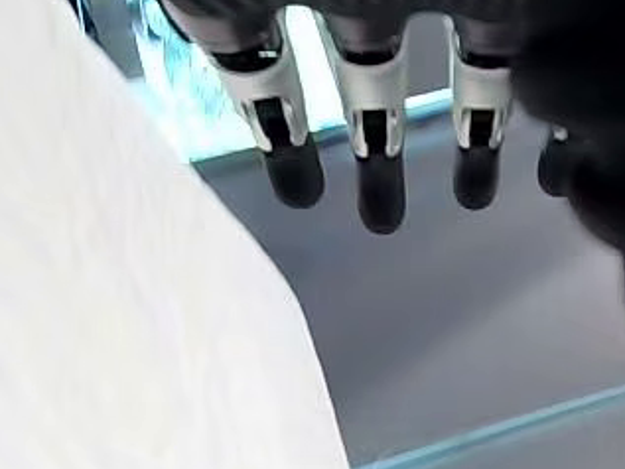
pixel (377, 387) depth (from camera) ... 49.5 in
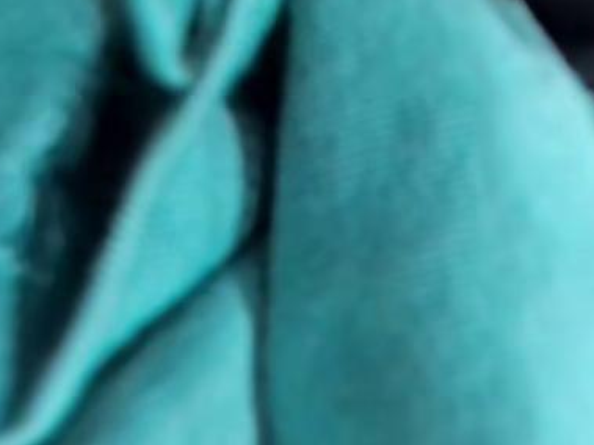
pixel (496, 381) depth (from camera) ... 1.7 in
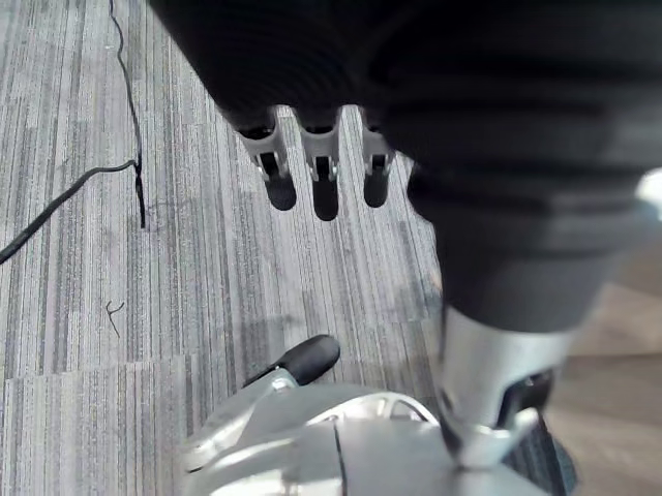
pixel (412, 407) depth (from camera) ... 8.4 in
